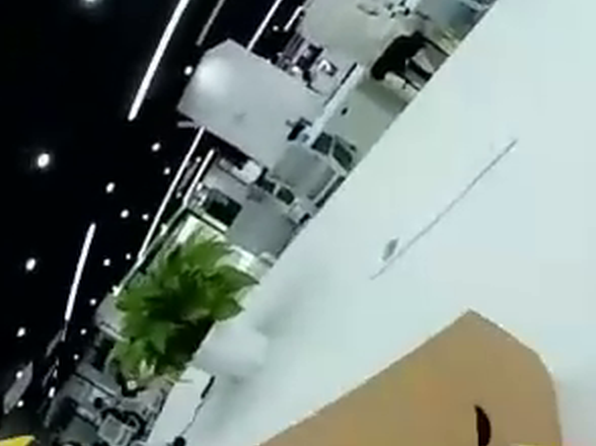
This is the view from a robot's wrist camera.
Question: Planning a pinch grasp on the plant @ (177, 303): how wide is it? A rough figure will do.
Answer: 21 cm

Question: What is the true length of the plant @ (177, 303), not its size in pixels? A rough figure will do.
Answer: 38 cm

